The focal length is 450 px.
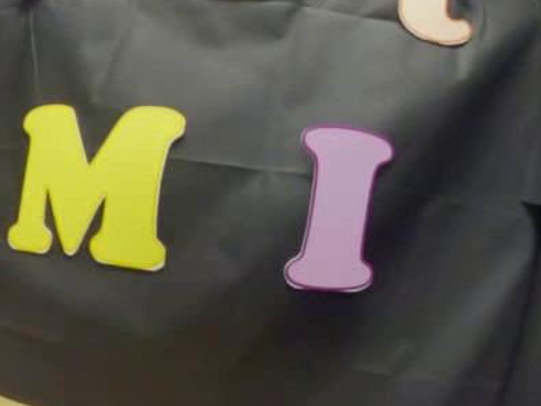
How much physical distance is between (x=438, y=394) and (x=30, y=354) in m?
0.85

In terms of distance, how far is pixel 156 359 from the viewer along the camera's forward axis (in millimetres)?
722

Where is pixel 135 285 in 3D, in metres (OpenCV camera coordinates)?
(-0.244, 0.159, 0.729)

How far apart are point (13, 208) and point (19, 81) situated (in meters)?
0.31

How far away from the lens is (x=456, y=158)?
2.644ft

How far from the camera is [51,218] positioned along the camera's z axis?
2.440 feet

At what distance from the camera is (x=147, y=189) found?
29.29 inches

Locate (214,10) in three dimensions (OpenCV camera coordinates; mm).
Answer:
(-122, -455, 799)

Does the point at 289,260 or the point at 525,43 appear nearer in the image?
the point at 289,260

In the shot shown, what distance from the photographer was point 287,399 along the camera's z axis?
2.408ft

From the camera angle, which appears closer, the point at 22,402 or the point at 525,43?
the point at 22,402

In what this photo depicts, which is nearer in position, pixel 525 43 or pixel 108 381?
pixel 108 381

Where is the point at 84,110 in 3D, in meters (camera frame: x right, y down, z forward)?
(-0.357, -0.214, 0.761)

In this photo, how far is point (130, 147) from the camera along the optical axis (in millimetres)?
751

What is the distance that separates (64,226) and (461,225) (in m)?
0.77

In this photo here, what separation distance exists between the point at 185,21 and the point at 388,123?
18.41 inches

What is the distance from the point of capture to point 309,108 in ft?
2.55

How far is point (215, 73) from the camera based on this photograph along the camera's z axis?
2.566 feet

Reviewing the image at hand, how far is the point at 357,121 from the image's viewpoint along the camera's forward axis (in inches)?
30.57

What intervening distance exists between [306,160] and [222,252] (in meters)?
0.23

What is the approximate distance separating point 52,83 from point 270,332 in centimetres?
70.8
